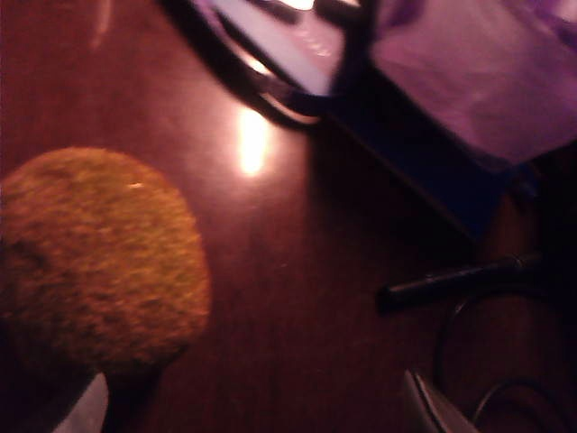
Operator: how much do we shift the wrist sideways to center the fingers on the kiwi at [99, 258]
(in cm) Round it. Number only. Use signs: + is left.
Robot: +4
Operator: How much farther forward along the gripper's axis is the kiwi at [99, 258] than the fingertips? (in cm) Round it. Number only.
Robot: 2
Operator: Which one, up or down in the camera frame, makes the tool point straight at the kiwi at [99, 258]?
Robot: up
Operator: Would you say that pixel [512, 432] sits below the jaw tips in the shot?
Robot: yes
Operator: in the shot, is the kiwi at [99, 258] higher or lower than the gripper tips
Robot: higher
